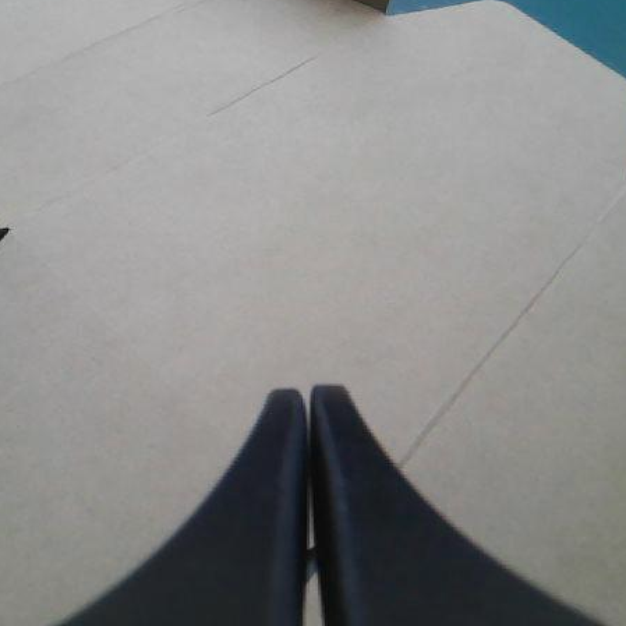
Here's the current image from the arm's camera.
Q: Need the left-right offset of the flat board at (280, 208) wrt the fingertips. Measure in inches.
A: Left: 0.4 inches.
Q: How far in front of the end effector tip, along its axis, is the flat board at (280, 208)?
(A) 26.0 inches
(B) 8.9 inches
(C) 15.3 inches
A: B
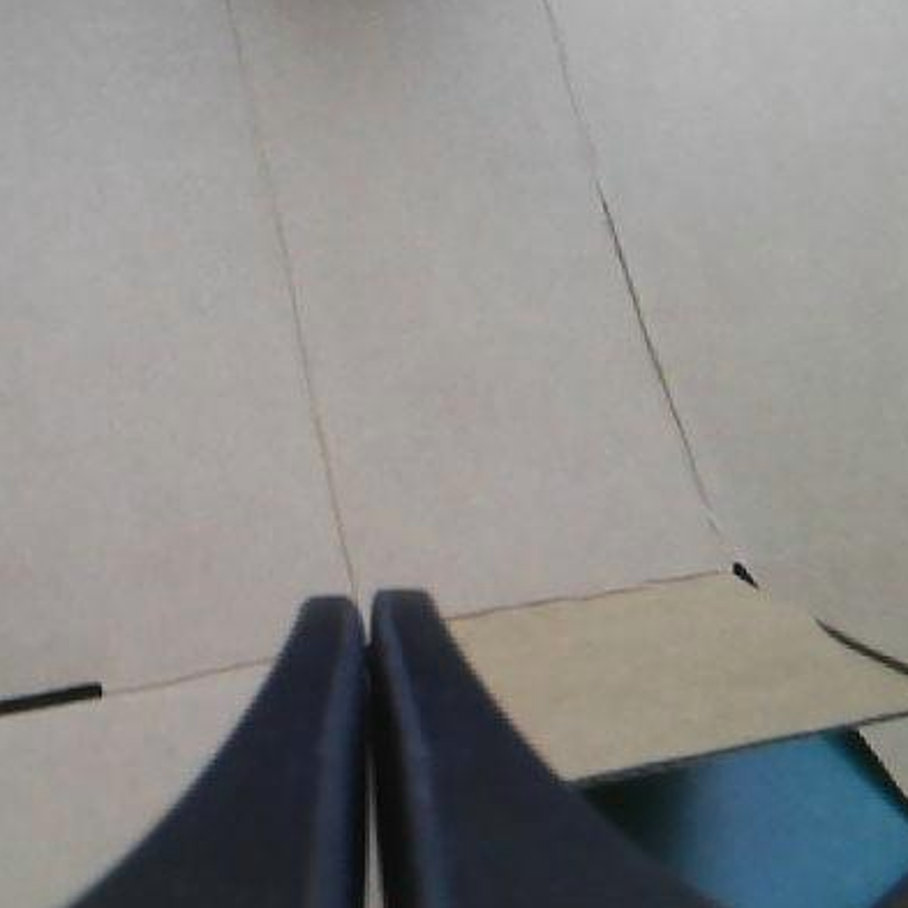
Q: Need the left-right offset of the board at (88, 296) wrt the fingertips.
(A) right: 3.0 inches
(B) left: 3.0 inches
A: B
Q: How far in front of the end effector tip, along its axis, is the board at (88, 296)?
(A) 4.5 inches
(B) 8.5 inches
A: B
